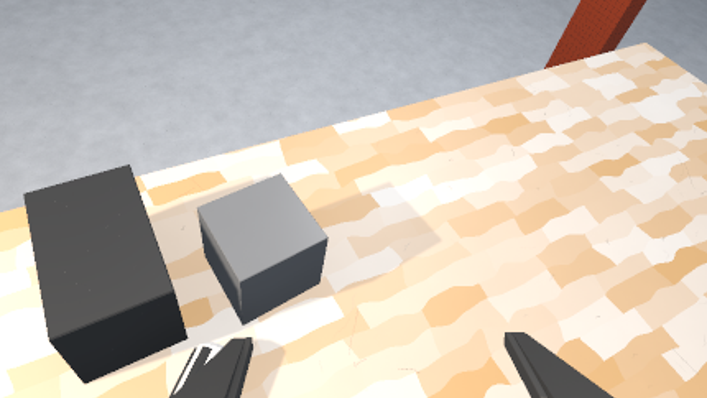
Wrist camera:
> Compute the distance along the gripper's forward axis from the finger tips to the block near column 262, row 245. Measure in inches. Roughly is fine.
5
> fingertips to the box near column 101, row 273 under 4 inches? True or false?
false
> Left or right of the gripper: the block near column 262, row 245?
left
